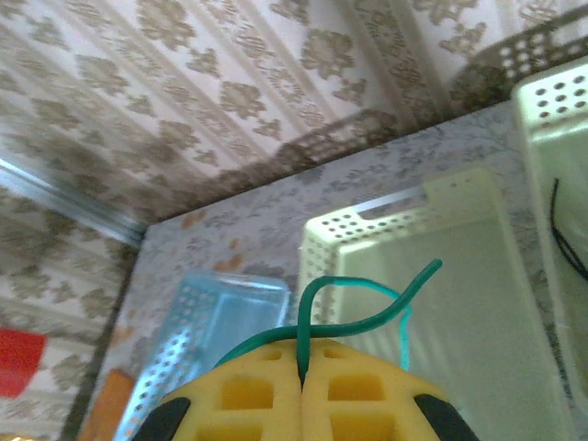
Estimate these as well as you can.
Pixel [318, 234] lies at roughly 0.439 meters from the camera.
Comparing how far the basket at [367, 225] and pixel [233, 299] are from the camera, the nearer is the basket at [367, 225].
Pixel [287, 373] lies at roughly 0.071 meters from the camera.
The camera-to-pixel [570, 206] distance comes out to 0.341 meters.
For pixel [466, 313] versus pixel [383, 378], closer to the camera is pixel [383, 378].
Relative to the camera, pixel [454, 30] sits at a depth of 0.392 meters.
